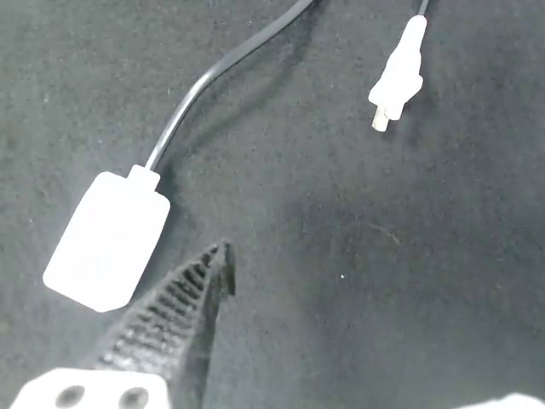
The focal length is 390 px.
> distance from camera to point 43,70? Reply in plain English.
By my estimate, point 43,70 is 17.9 cm from the camera.
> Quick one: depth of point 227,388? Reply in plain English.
The z-distance from the camera to point 227,388 is 15.7 cm.
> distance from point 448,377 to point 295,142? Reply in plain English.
The estimated distance from point 295,142 to point 448,377 is 11.5 cm.
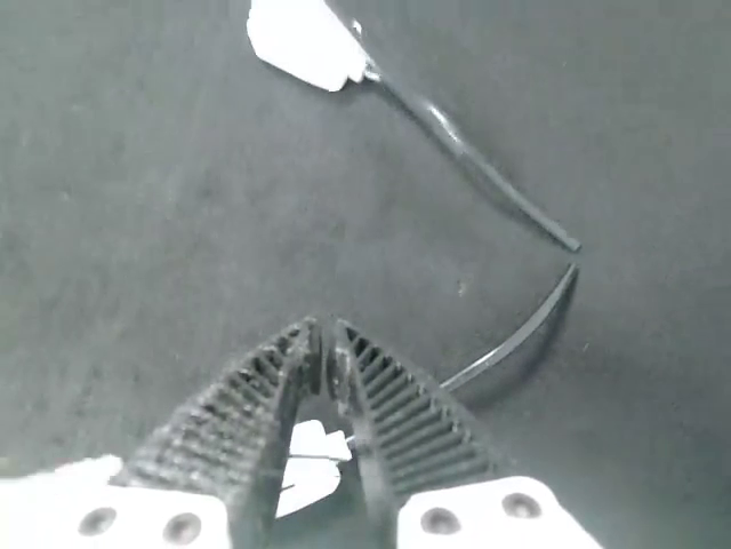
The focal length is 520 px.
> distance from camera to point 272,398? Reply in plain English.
By my estimate, point 272,398 is 10.1 cm from the camera.
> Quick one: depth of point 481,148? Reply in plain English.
The z-distance from the camera to point 481,148 is 23.7 cm.
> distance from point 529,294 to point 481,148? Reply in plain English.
The estimated distance from point 481,148 to point 529,294 is 7.0 cm.
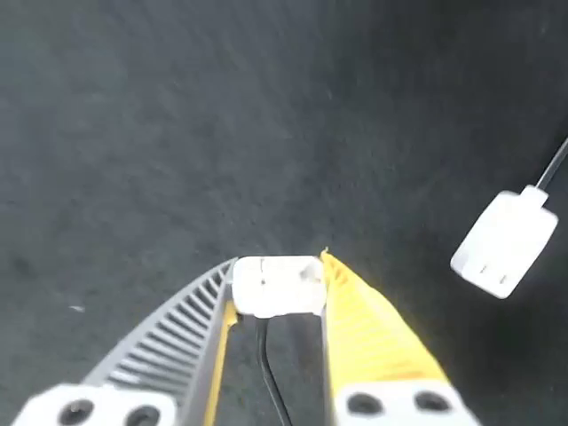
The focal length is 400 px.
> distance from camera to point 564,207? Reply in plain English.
By my estimate, point 564,207 is 22.6 cm from the camera.
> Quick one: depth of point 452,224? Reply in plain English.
The z-distance from the camera to point 452,224 is 23.2 cm.
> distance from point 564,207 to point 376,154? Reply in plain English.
The estimated distance from point 376,154 to point 564,207 is 10.9 cm.
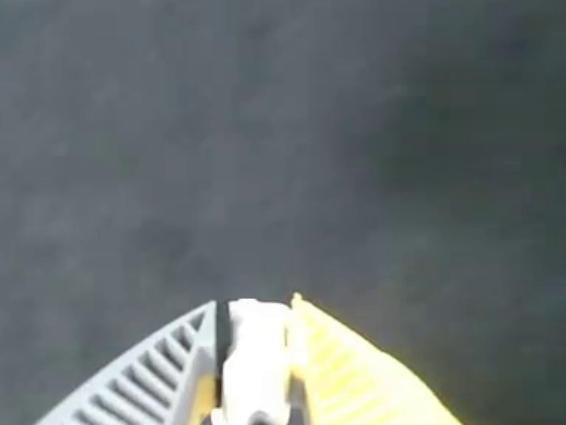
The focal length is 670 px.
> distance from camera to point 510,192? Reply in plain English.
By my estimate, point 510,192 is 20.6 cm from the camera.
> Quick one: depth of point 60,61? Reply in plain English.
The z-distance from the camera to point 60,61 is 19.9 cm.
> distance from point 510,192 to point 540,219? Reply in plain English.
The estimated distance from point 540,219 to point 510,192 is 1.2 cm.
